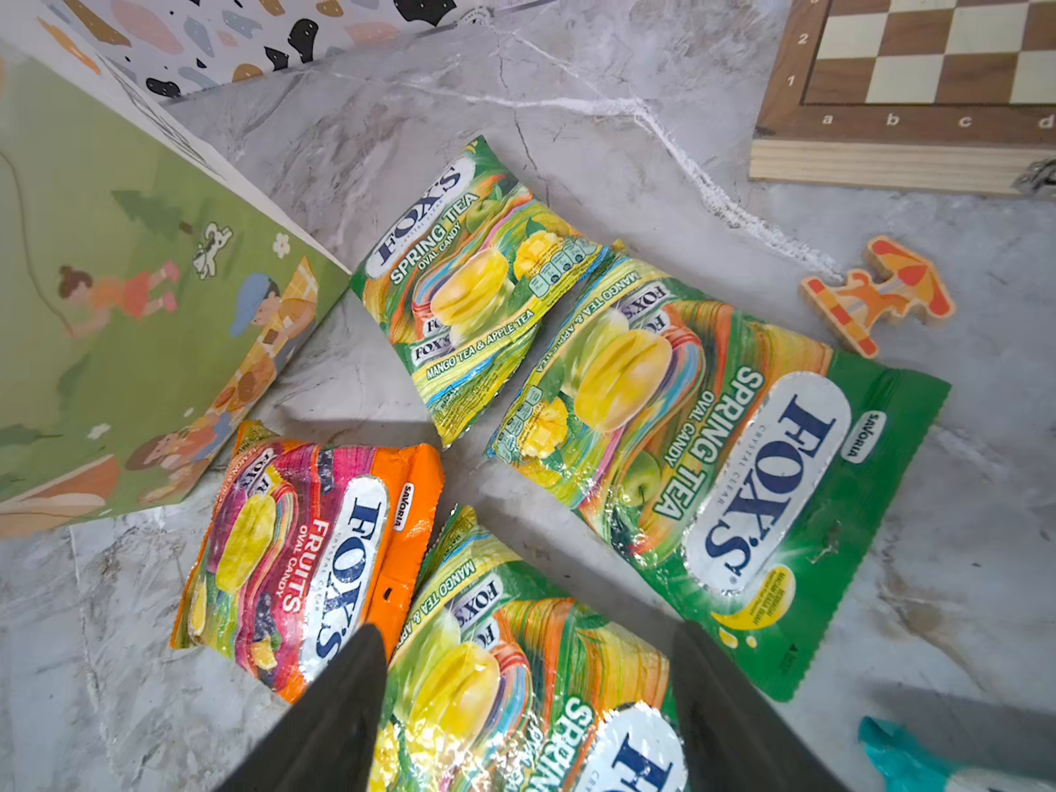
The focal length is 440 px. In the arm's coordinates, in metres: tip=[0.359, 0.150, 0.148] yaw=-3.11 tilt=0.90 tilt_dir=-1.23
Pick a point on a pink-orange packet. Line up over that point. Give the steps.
Pink-orange packet: pixel (309, 555)
Going straight down, the gripper lands at: (624, 608)
Error right in the image ~ -0.161 m
Error up in the image ~ 0.024 m
Image right, in the arm's axes = (cos(yaw), sin(yaw)) = (cos(-3.11), sin(-3.11)) = (-1.000, -0.032)
Image up, in the arm's axes = (-sin(yaw), cos(yaw)) = (0.032, -1.000)
Move = error right * image right + error up * image up = -0.161 * (-1.000, -0.032) + 0.024 * (0.032, -1.000) = (0.162, -0.019) m
New position = tip + move = (0.359, 0.150) + (0.162, -0.019) = (0.521, 0.131) m
Distance to move = sqrt(0.162**2 + (-0.019)**2) = 0.163 m
Already lined up (within 0.02 m)? 0.163 >= 0.02, so no
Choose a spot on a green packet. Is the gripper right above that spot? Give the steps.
Green packet: pixel (522, 692)
Going straight down, the gripper lands at: (624, 608)
Error right in the image ~ -0.038 m
Error up in the image ~ -0.028 m
Image right, in the arm's axes = (cos(yaw), sin(yaw)) = (cos(-3.11), sin(-3.11)) = (-1.000, -0.032)
Image up, in the arm's axes = (-sin(yaw), cos(yaw)) = (0.032, -1.000)
Move = error right * image right + error up * image up = -0.038 * (-1.000, -0.032) + (-0.028) * (0.032, -1.000) = (0.037, 0.029) m
New position = tip + move = (0.359, 0.150) + (0.037, 0.029) = (0.396, 0.179) m
Distance to move = sqrt(0.037**2 + 0.029**2) = 0.047 m
Lined up (within 0.02 m)? 0.047 >= 0.02, so no
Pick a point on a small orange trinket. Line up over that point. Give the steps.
Small orange trinket: pixel (878, 294)
Going straight down, the gripper lands at: (624, 608)
Error right in the image ~ 0.127 m
Error up in the image ~ 0.124 m
Image right, in the arm's axes = (cos(yaw), sin(yaw)) = (cos(-3.11), sin(-3.11)) = (-1.000, -0.032)
Image up, in the arm's axes = (-sin(yaw), cos(yaw)) = (0.032, -1.000)
Move = error right * image right + error up * image up = 0.127 * (-1.000, -0.032) + 0.124 * (0.032, -1.000) = (-0.123, -0.128) m
New position = tip + move = (0.359, 0.150) + (-0.123, -0.128) = (0.236, 0.022) m
Distance to move = sqrt((-0.123)**2 + (-0.128)**2) = 0.178 m
Already lined up (within 0.02 m)? 0.178 >= 0.02, so no
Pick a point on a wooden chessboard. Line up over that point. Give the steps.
Wooden chessboard: pixel (961, 103)
Going straight down, the gripper lands at: (624, 608)
Error right in the image ~ 0.167 m
Error up in the image ~ 0.191 m
Image right, in the arm's axes = (cos(yaw), sin(yaw)) = (cos(-3.11), sin(-3.11)) = (-1.000, -0.032)
Image up, in the arm's axes = (-sin(yaw), cos(yaw)) = (0.032, -1.000)
Move = error right * image right + error up * image up = 0.167 * (-1.000, -0.032) + 0.191 * (0.032, -1.000) = (-0.161, -0.196) m
New position = tip + move = (0.359, 0.150) + (-0.161, -0.196) = (0.198, -0.046) m
Distance to move = sqrt((-0.161)**2 + (-0.196)**2) = 0.254 m
Already lined up (within 0.02 m)? 0.254 >= 0.02, so no
